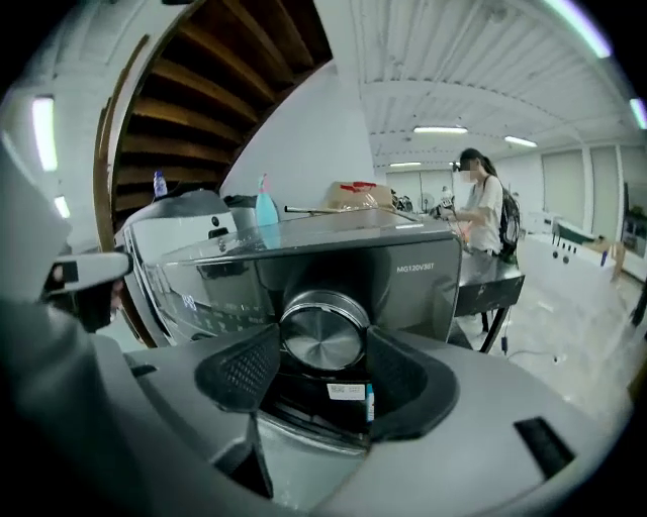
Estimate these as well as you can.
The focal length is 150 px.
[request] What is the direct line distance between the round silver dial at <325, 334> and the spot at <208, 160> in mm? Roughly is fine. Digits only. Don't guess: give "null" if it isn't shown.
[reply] 1930
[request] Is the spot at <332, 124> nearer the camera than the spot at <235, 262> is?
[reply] no
